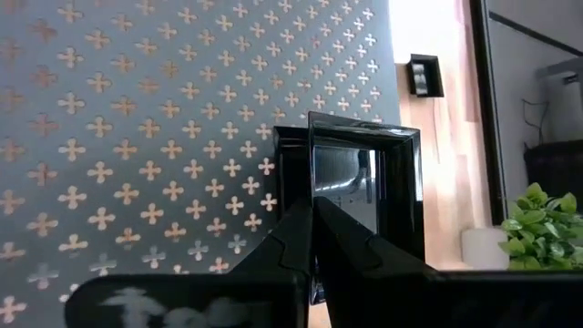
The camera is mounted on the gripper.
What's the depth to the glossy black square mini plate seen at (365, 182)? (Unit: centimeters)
About 12.7 centimetres.
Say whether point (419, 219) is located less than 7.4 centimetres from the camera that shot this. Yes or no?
No.
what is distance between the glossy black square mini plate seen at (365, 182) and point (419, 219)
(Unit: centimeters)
About 2.6 centimetres.
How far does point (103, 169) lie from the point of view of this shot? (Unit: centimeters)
About 10.6 centimetres.
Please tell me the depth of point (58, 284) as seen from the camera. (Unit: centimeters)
About 9.7 centimetres.
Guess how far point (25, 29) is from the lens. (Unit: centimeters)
About 9.8 centimetres.
